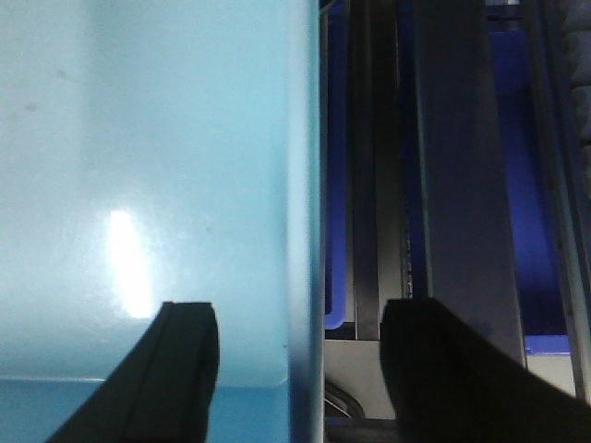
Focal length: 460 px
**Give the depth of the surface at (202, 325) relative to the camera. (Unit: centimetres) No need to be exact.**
9 centimetres

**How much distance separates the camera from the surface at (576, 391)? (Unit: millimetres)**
216 millimetres

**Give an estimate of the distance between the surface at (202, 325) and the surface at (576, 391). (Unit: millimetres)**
204 millimetres

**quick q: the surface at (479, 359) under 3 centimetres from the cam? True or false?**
false

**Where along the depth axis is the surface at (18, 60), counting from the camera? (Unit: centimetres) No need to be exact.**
20 centimetres

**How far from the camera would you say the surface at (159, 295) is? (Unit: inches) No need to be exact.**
8 inches

